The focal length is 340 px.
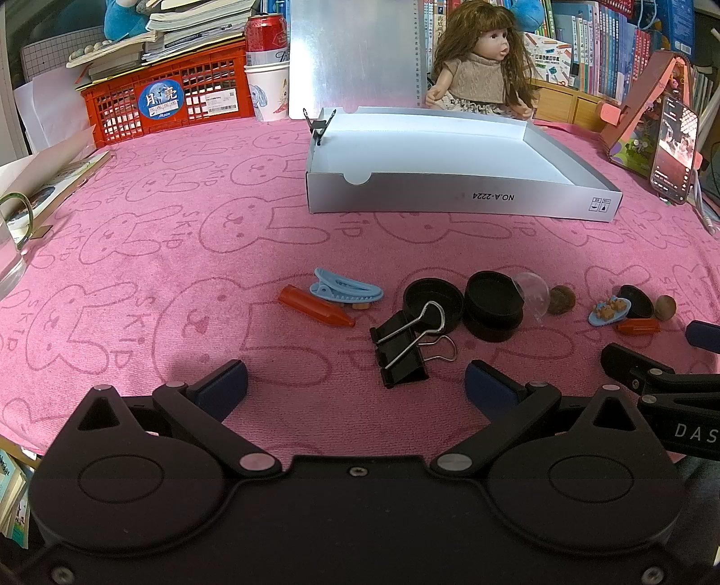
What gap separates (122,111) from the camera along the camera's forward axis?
18.80 inches

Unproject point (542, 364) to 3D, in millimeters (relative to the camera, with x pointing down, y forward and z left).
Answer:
(43, 156, -97)

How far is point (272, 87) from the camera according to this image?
0.444 meters

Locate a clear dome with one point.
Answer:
(533,293)

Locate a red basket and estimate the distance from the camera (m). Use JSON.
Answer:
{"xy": [167, 101], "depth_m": 0.482}

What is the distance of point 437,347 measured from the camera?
0.166m

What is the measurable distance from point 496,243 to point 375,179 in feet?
0.329

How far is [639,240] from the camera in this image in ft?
0.817

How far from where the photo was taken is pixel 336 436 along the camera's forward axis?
0.436ft

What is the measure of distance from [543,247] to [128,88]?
710 millimetres

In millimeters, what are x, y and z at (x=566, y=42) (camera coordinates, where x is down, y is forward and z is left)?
(-497, 454, -428)

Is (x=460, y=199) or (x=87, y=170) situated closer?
(x=460, y=199)

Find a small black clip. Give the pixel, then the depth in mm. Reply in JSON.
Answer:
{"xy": [318, 126], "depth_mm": 329}

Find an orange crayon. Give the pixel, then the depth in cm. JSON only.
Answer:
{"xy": [315, 307], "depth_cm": 17.4}

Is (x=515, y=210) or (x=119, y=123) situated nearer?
(x=515, y=210)

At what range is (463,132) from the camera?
16.37 inches

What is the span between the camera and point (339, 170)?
308mm

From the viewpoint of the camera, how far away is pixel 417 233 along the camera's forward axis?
0.780 feet

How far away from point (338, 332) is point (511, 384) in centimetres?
9.4

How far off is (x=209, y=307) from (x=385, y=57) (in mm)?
479

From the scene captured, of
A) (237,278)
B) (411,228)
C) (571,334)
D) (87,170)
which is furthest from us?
(87,170)

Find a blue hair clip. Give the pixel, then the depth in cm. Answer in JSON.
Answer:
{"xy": [345, 289], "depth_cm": 17.9}
